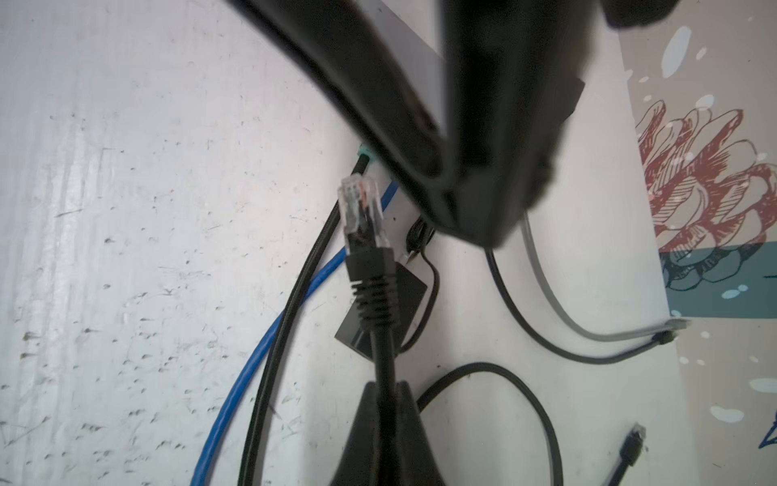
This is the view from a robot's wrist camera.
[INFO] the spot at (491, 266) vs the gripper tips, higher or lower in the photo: higher
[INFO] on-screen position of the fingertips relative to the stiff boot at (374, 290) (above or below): below
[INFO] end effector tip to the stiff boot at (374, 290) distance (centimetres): 4.0
